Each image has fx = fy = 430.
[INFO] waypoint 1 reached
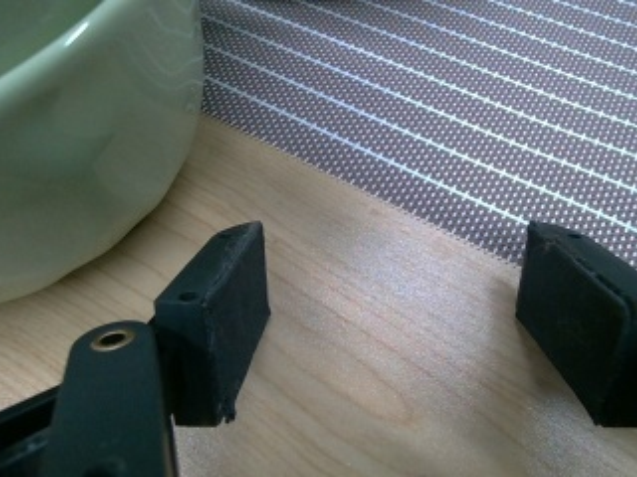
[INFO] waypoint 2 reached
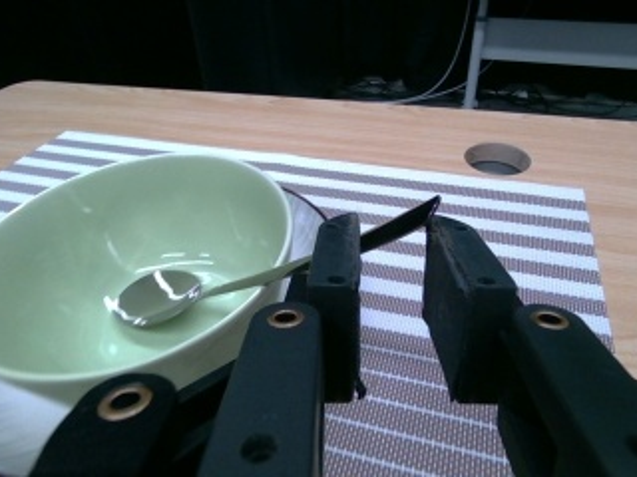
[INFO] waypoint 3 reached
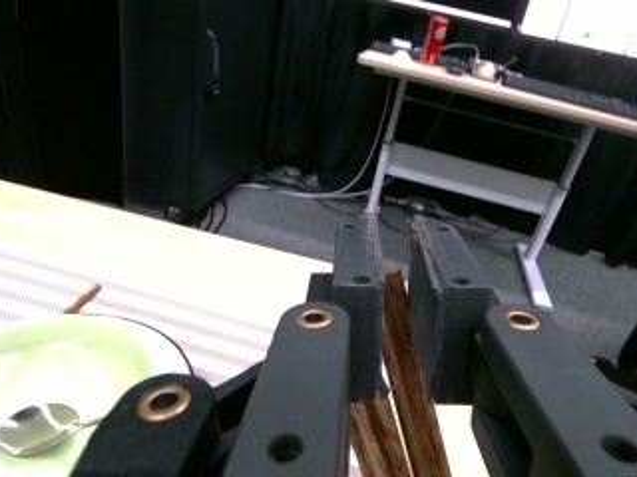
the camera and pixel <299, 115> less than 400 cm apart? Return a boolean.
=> true
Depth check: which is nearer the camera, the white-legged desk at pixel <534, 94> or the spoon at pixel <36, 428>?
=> the spoon
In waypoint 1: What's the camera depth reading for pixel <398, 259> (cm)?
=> approx. 11.3 cm
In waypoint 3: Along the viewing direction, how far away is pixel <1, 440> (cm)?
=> approx. 27.5 cm
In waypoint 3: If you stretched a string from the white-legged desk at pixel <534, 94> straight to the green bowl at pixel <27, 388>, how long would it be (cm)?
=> approx. 141.9 cm
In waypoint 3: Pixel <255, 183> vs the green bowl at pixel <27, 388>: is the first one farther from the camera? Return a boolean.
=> true
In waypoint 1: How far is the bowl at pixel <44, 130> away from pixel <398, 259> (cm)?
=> approx. 8.0 cm
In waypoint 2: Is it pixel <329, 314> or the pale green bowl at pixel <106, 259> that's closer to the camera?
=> pixel <329, 314>
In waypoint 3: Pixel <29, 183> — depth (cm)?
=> approx. 143.6 cm
